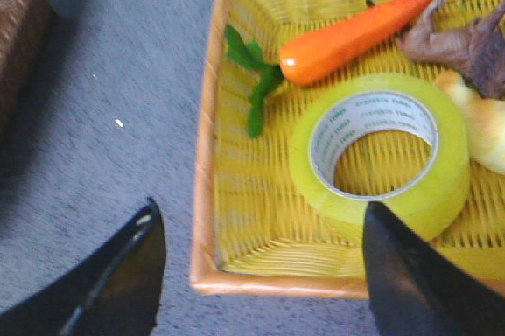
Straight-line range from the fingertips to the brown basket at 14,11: 42 cm.
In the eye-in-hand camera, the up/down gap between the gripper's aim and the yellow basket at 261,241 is 12 cm down.
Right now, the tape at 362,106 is 21 cm from the gripper tips.
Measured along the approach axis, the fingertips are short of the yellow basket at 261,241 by 15 cm.
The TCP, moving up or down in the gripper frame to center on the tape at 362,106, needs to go 3 cm down.
